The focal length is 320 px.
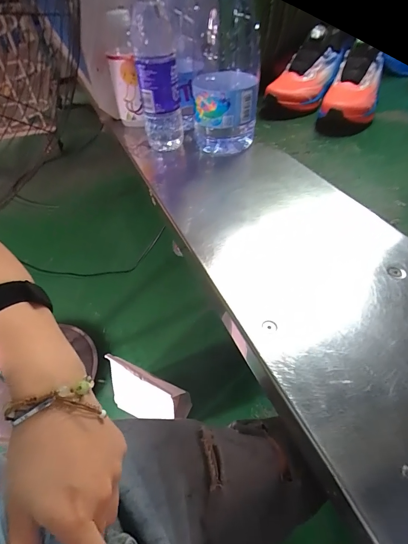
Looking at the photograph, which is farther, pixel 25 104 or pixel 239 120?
pixel 25 104

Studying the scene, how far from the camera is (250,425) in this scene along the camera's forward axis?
0.634 meters

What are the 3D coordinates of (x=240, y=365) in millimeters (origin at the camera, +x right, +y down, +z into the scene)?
(129, 327, 1104)

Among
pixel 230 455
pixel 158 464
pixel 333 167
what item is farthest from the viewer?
pixel 333 167

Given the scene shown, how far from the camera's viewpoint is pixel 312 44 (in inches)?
26.88

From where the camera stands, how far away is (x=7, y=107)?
166.3 cm

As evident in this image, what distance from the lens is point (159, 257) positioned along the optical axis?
52.14 inches

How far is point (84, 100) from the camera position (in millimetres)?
2465

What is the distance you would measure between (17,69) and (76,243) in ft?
3.443

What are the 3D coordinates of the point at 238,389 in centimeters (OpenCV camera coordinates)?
(11.2, 38.7, 104.0)

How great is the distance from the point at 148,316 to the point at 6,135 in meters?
1.283

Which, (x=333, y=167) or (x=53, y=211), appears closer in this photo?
(x=333, y=167)

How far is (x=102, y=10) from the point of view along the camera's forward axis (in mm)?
560

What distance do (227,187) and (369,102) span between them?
35.5 centimetres

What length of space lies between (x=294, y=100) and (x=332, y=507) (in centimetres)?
86.6

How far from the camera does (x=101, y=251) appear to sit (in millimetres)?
1833

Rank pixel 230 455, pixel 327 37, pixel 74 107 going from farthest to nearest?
pixel 74 107 → pixel 327 37 → pixel 230 455

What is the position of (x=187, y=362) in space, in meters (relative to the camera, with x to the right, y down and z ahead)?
(-0.056, 0.320, 1.110)

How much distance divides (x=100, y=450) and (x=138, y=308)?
4.057ft

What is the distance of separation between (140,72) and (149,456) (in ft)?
1.739

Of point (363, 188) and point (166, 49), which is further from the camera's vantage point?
point (166, 49)

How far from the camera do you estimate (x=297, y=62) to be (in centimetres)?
70.5

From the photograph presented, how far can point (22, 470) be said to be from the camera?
0.206 metres
